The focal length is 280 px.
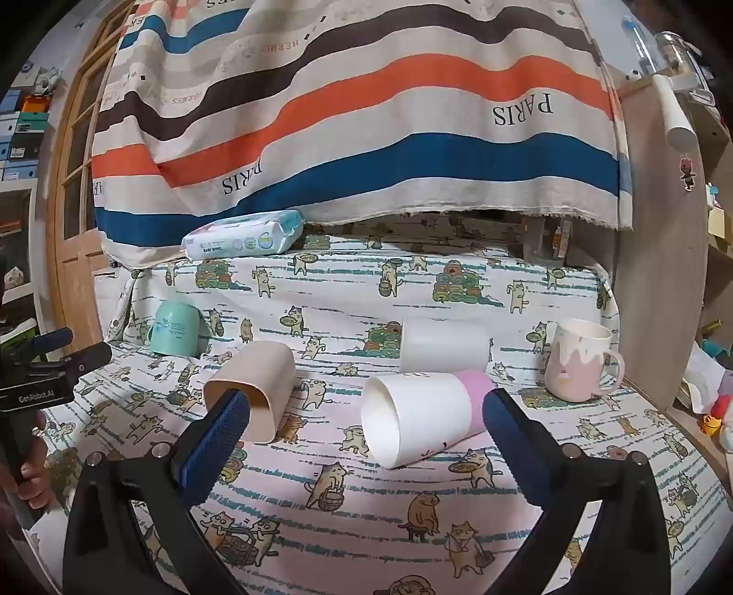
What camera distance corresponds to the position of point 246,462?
0.20 m

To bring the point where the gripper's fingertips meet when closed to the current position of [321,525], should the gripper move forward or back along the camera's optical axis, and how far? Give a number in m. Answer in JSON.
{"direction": "forward", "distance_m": 0.020}

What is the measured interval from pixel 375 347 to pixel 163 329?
0.35 m

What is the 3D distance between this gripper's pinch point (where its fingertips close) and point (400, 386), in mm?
81

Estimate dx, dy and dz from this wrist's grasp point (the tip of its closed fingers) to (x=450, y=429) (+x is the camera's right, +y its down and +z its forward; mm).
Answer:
(65, 58, 72)

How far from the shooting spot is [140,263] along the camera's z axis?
41.2 cm

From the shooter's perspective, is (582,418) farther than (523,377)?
No

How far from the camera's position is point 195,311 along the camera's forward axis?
41.5 centimetres

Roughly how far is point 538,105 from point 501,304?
0.31m

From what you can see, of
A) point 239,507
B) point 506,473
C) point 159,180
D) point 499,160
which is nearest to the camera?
point 239,507

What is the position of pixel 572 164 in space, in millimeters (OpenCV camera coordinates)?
(278, -196, 267)

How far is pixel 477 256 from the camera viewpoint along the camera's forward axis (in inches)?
16.09

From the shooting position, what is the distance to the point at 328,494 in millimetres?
179

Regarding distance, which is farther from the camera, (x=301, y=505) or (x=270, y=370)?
(x=270, y=370)

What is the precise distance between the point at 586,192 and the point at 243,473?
20.05 inches

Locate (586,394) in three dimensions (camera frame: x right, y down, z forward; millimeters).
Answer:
(275, 107, 262)

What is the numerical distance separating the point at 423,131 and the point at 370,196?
0.13m

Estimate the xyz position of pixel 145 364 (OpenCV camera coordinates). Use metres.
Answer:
(-0.366, 0.091, 0.353)

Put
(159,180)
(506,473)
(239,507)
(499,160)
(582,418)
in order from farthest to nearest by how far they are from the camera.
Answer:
1. (159,180)
2. (499,160)
3. (582,418)
4. (506,473)
5. (239,507)

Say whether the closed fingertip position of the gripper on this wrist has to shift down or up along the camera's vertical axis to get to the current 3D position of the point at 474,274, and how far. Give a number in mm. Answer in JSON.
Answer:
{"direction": "up", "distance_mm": 86}

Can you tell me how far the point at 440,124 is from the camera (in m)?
0.31

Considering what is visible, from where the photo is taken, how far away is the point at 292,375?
0.991 ft

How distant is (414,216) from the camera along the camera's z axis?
52.2 cm

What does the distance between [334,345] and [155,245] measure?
40.0 centimetres

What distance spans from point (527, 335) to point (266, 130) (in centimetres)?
57.8

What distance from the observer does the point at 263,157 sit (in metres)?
0.43
